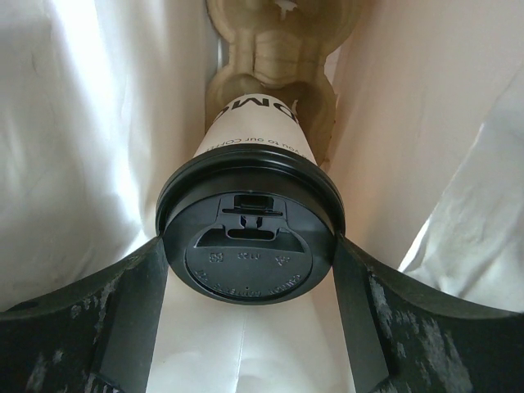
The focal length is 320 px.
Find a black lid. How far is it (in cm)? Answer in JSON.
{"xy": [250, 214], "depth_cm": 12.2}
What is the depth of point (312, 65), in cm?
22.4
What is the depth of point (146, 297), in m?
0.112
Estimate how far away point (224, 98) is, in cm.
23.6
